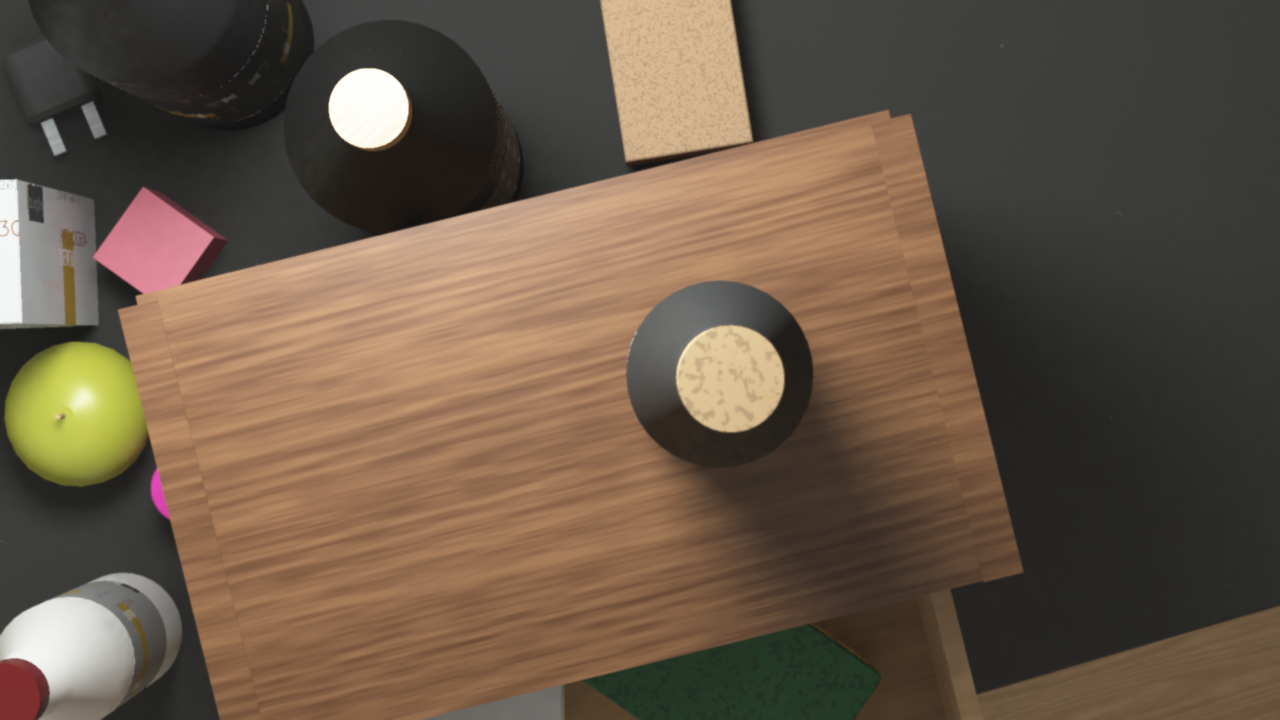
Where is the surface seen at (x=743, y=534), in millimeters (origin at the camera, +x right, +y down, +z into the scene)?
(39, 66, 910)

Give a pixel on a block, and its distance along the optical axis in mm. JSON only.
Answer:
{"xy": [159, 244], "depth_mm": 1184}

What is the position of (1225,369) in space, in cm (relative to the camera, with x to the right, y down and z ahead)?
(29.8, 0.5, 122.7)

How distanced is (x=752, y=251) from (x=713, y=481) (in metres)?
0.088

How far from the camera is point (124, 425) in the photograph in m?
1.172

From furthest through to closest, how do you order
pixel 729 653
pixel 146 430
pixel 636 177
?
pixel 146 430, pixel 729 653, pixel 636 177

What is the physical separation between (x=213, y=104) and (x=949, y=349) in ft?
1.272

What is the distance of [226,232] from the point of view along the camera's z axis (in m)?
1.227

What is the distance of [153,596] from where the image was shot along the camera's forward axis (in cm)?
120.0

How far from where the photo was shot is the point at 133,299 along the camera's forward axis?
4.026ft

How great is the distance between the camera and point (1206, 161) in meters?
1.227

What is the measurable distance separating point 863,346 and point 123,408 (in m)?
0.427

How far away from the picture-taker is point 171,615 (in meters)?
1.210

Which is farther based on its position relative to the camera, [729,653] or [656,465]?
[729,653]

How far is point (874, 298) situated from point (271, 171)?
1.400 feet

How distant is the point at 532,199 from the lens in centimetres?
90.9

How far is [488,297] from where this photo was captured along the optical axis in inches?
35.79

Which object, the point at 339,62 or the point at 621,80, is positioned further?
the point at 621,80
